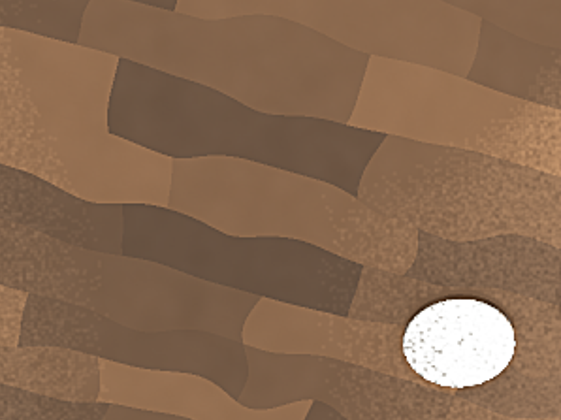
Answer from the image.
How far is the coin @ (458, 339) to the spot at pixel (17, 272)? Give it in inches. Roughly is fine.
3 in.
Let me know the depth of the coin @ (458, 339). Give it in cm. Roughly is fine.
15 cm.
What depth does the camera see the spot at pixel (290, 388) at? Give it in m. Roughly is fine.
0.16 m.
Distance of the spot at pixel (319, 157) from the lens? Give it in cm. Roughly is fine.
14 cm.
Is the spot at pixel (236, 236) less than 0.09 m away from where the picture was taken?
No.
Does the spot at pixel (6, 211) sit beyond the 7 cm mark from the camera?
Yes.
